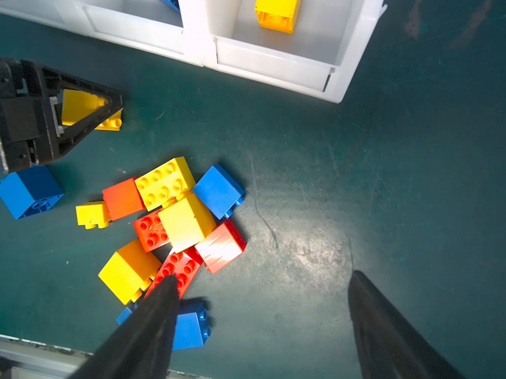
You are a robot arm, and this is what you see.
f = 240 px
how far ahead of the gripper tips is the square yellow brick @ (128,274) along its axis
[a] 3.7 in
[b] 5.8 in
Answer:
[a] 3.7 in
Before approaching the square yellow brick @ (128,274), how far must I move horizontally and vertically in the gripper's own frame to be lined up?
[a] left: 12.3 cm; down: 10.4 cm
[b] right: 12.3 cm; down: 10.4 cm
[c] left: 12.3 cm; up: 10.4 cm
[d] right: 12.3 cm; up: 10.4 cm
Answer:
[a] left: 12.3 cm; down: 10.4 cm
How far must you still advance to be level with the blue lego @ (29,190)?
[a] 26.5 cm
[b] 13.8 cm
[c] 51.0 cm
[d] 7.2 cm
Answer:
[b] 13.8 cm
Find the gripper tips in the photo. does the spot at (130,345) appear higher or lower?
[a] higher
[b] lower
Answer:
[b] lower
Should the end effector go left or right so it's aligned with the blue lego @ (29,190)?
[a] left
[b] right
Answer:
[a] left
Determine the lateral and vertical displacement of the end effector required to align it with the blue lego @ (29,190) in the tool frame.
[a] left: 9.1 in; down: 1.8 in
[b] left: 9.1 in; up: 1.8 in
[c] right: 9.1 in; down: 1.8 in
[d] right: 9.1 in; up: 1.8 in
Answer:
[a] left: 9.1 in; down: 1.8 in
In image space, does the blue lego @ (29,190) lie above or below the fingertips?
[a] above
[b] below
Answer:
[a] above
